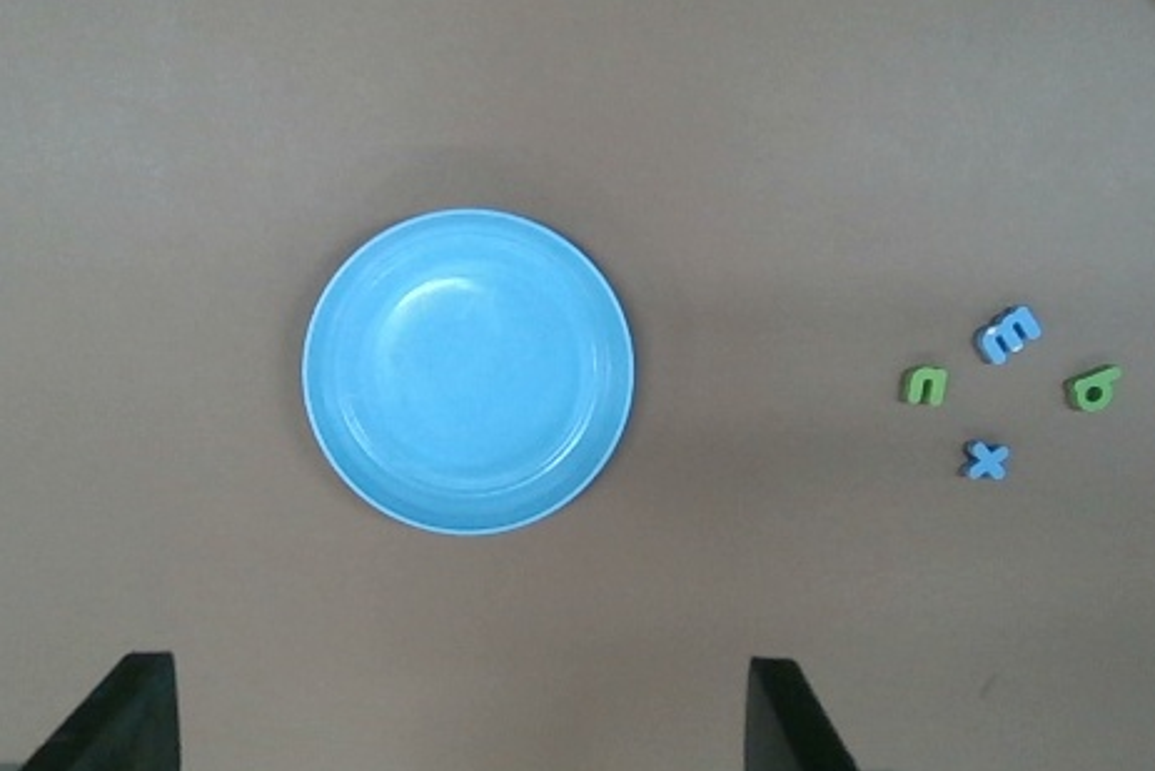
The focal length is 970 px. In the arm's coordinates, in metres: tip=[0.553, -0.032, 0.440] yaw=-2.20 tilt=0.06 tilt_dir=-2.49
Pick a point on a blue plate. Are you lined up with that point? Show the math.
Blue plate: pixel (467, 350)
Spot straight below the gripper: (465, 374)
Gap right in the image ≈ 0.002 m
Gap up in the image ≈ 0.015 m
Image right, in the arm's axes = (cos(yaw), sin(yaw)) = (cos(-2.20), sin(-2.20)) = (-0.589, -0.808)
Image up, in the arm's axes = (-sin(yaw), cos(yaw)) = (0.808, -0.589)
Move = gap right × image right + gap up × image up = 0.002 × (-0.589, -0.808) + 0.015 × (0.808, -0.589) = (0.011, -0.010) m
Goal = tip + move = (0.553, -0.032) + (0.011, -0.010) = (0.564, -0.042) m
Distance to move = √(0.011² + (-0.010)²) = 0.015 m
Lined up (within 0.02 m)? 0.015 < 0.02, so yes
